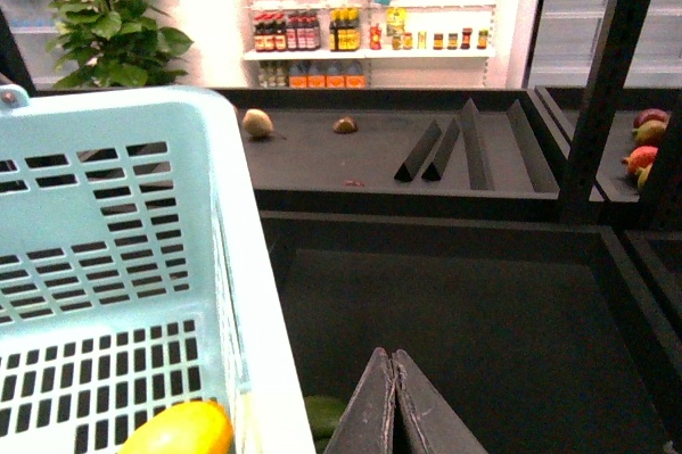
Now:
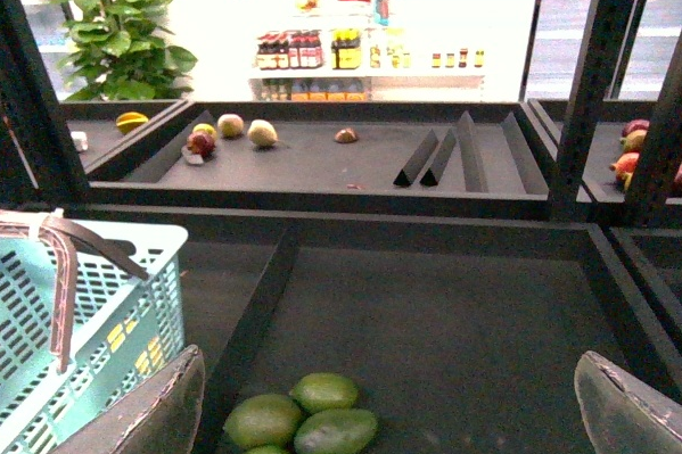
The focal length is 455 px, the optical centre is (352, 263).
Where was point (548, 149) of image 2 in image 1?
[557, 142]
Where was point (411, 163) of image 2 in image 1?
[413, 156]
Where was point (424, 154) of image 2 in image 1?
[426, 146]
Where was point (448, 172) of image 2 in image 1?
[451, 166]
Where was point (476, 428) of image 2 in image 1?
hidden
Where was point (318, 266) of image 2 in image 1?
[315, 271]
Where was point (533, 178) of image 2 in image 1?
[541, 173]
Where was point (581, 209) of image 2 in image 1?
[592, 210]
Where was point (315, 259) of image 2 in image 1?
[312, 263]
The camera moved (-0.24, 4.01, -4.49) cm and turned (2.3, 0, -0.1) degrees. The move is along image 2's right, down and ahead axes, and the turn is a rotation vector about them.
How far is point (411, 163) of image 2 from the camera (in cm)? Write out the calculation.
Same point in image 1: (413, 156)
Lens distortion: small
Without the rotation = (413, 156) rotated by (-2.3, 0, 0.1) degrees = (413, 175)
Parallax in y = 175 - 163 = 12 px
Pixels from centre = 175 - 263 = -88 px
Depth = (focal length × move down - pixels from centre × move ahead) / parallax = (455 × 4.01 - (-88) × (-4.49)) / 12 = (1824.55 - 395.12) / 12 = 1429.43 / 12 = 119.1 cm
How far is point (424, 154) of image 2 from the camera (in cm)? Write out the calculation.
Same point in image 1: (426, 146)
Lens distortion: small
Without the rotation = (426, 146) rotated by (-2.3, 0, 0.1) degrees = (425, 165)
Parallax in y = 165 - 154 = 11 px
Pixels from centre = 165 - 263 = -98 px
Depth = (focal length × move down - pixels from centre × move ahead) / parallax = (455 × 4.01 - (-98) × (-4.49)) / 11 = (1824.55 - 440.02) / 11 = 1384.53 / 11 = 125.9 cm
